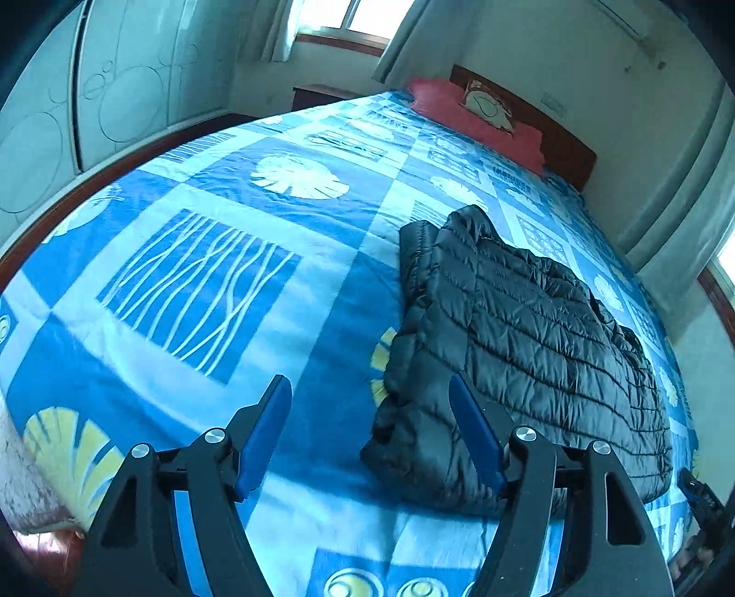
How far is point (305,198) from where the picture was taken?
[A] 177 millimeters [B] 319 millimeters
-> B
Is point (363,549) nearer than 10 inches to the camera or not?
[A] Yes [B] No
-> A
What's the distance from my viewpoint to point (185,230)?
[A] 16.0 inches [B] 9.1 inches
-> B
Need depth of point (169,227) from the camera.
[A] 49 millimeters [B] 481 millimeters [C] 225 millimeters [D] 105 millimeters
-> C
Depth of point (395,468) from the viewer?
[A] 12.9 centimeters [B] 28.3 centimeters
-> A
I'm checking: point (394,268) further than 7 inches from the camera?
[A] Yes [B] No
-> A
